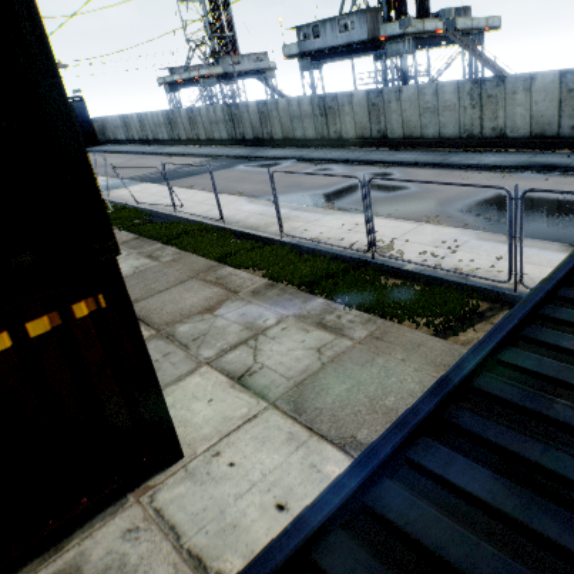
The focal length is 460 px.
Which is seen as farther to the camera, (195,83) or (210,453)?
(195,83)

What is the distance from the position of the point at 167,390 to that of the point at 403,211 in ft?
33.9

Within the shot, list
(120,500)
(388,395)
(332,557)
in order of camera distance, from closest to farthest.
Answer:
(332,557), (120,500), (388,395)

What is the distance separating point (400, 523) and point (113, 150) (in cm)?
5542

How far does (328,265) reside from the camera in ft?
38.6

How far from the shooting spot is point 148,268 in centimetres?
1397

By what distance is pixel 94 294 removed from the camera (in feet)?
17.7

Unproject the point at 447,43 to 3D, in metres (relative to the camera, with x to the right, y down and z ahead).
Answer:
(13.05, -19.84, 34.34)

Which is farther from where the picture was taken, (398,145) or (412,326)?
(398,145)

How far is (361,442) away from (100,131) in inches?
2437

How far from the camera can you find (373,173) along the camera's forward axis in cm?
2154

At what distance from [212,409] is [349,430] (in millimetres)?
2258

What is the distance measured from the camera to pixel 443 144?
75.8 feet

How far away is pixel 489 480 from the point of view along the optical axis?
189 centimetres

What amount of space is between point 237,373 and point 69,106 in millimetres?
4957

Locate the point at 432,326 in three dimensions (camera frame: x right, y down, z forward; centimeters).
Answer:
(278, 75, 848)

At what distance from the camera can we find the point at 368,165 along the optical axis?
23.3 meters

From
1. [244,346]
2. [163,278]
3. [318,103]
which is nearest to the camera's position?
[244,346]

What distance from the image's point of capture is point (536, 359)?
2.48 m

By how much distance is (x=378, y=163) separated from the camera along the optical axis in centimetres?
2333

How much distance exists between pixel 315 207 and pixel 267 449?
466 inches

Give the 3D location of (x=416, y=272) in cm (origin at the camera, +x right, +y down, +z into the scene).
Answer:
(306, -35, 1042)

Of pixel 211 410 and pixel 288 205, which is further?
pixel 288 205
